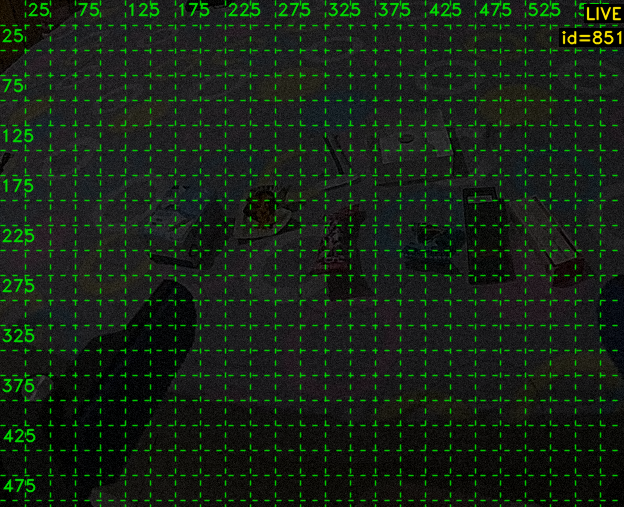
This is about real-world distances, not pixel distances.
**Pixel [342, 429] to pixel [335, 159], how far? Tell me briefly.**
Roughly 0.318 m.

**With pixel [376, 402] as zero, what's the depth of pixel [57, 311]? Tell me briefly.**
0.112 m farther.

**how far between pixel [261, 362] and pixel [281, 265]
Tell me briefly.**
It comes to 0.109 m.

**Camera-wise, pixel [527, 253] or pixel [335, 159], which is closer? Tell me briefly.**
That would be pixel [527, 253].

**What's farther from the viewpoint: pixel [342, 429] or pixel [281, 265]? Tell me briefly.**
Pixel [281, 265] is deeper.

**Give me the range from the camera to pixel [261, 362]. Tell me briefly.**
About 0.439 m from the camera.

